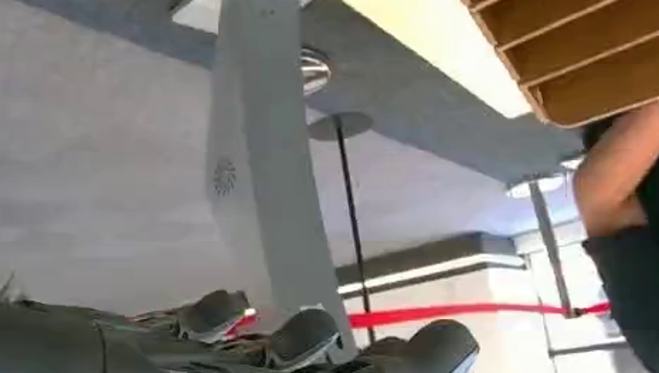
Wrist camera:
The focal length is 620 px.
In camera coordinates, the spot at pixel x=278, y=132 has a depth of 1.4 m.
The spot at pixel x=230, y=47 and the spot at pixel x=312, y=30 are 0.5 m apart.
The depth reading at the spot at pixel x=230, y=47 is 1.5 m.
